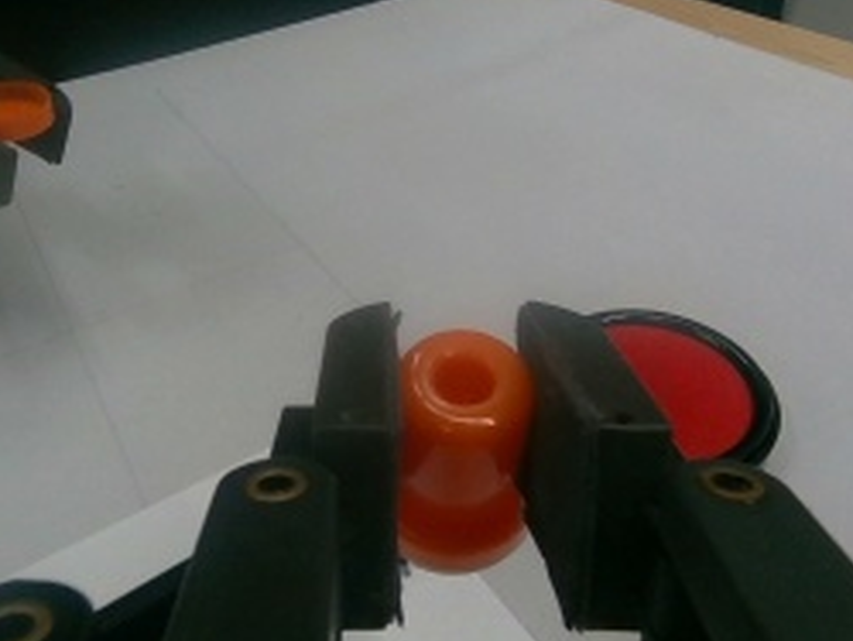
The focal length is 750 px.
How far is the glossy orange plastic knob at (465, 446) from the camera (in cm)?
9.7
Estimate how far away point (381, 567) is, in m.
0.076
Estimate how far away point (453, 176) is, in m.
0.333
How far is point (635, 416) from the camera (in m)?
0.075
